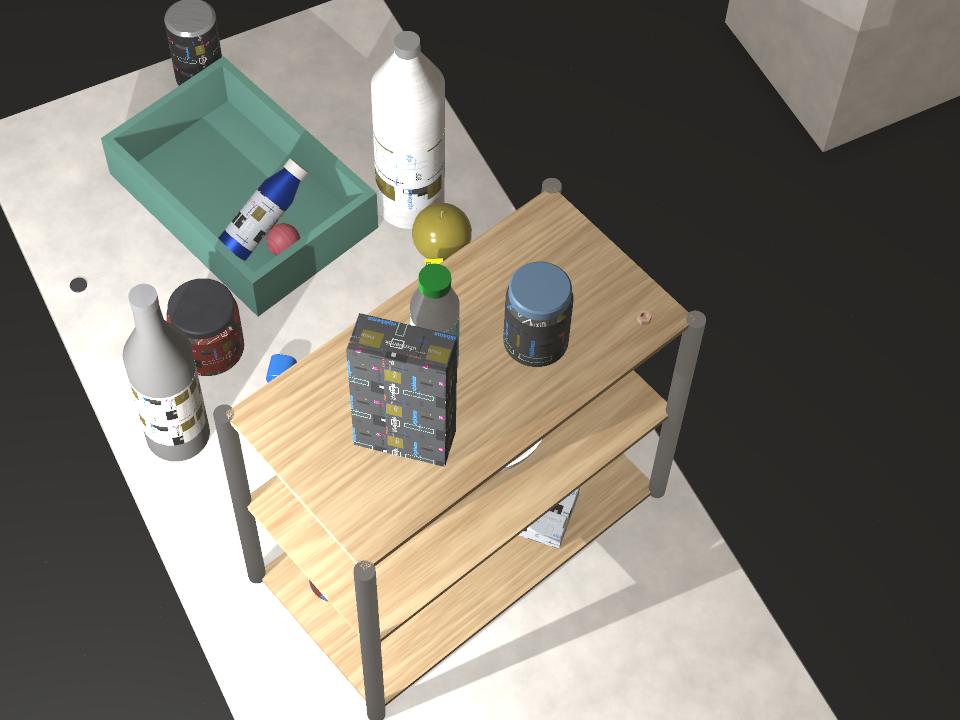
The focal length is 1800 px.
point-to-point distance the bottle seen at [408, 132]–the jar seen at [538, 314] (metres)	0.53
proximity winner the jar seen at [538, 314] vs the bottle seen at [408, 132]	jar
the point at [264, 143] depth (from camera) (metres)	2.37
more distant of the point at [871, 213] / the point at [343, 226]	point at [871, 213]
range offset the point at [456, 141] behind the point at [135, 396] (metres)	0.36
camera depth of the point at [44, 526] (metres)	2.76
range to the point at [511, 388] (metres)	1.76
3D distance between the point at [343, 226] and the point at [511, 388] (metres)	0.56
